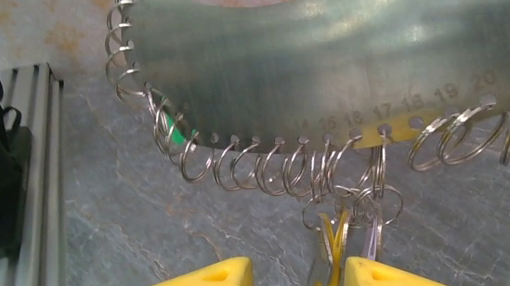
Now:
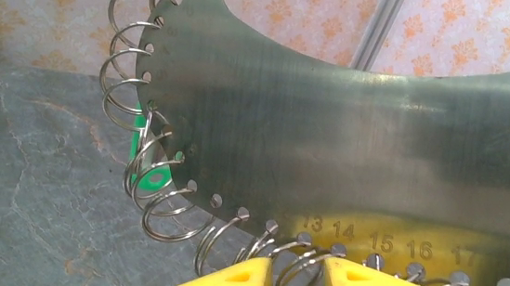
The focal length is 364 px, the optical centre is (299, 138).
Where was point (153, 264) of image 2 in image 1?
[235, 193]
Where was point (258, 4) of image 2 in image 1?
out of view
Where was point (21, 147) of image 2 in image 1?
[112, 132]
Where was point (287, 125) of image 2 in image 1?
moved
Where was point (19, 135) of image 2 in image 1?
[108, 124]
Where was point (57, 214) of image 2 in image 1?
[151, 174]
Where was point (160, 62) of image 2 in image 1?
moved
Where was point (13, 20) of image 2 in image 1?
[76, 36]
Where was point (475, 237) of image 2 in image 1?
moved
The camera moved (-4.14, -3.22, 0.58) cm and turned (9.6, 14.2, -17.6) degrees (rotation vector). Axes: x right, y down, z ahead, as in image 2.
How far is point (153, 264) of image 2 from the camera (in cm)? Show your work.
Match in image 1: (235, 193)
Lens distortion: small
With the camera's turn undone = (235, 193) rotated by (-9.6, -14.2, 17.6) degrees = (106, 225)
Shift in x = 106 - 153 = -47 px
Pixels from centre = 106 - 299 = -193 px
Depth = (focal length × move right - pixels from centre × move ahead) / shift = (364 × (-4.14) - (-193) × 0.58) / (-47) = (-1506.96 - (-111.94)) / (-47) = -1395.02 / (-47) = 29.7 cm
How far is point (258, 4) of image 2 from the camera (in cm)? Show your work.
Match in image 1: out of view, so can't triangulate
Depth by eye ≈ 68.7 cm
